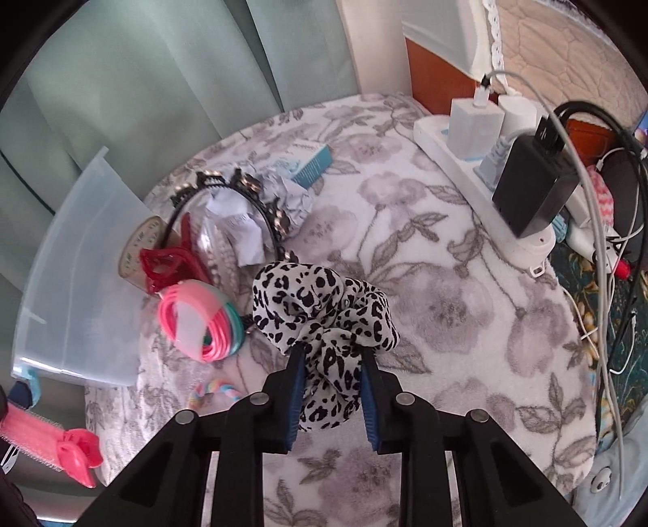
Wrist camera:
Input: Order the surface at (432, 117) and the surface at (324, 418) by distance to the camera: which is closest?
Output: surface at (324, 418)
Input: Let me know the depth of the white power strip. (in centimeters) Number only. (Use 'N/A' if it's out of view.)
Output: 16.4
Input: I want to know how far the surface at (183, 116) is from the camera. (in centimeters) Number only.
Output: 27.8
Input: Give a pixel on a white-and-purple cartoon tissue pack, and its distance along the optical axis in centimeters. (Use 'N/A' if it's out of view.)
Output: N/A
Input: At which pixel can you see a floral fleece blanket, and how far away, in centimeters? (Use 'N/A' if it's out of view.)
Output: (466, 308), 15.4 centimetres
